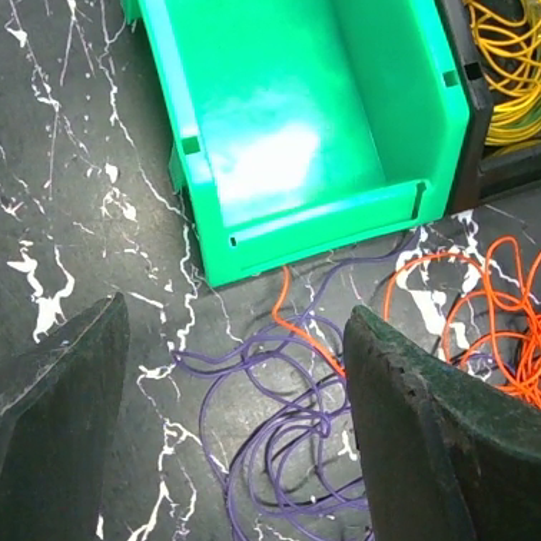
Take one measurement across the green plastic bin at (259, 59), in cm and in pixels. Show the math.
True span ~ 11.9 cm
Edges: (163, 87), (435, 10)
Apparent span = sqrt((435 - 163)**2 + (87 - 10)**2) = 283 px
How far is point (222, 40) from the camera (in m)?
0.322
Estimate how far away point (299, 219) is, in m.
0.276
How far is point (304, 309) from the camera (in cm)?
31.9
